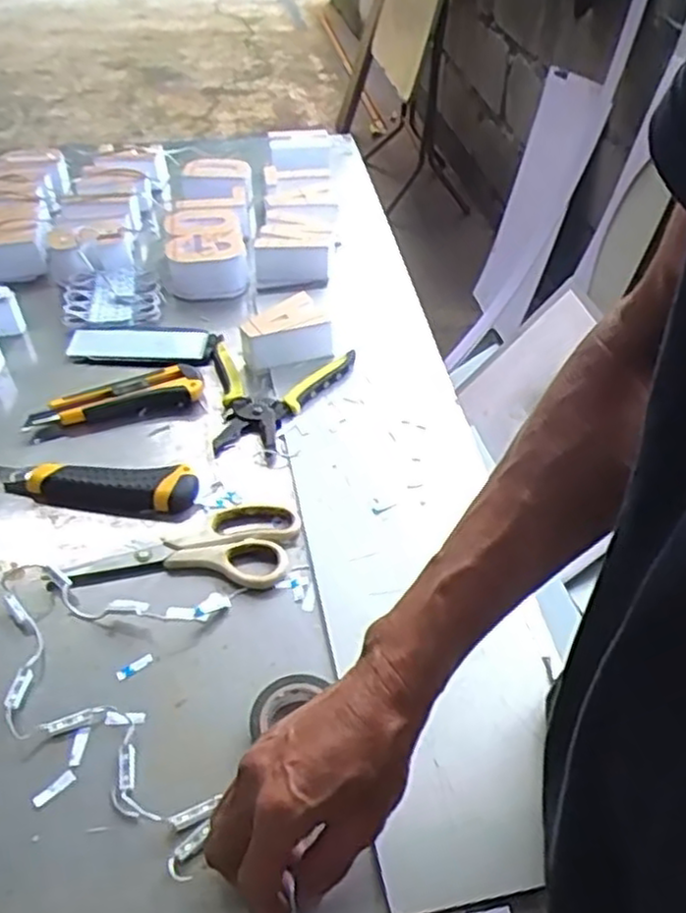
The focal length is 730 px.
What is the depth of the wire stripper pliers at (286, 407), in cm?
68.7
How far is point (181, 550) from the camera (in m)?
0.56
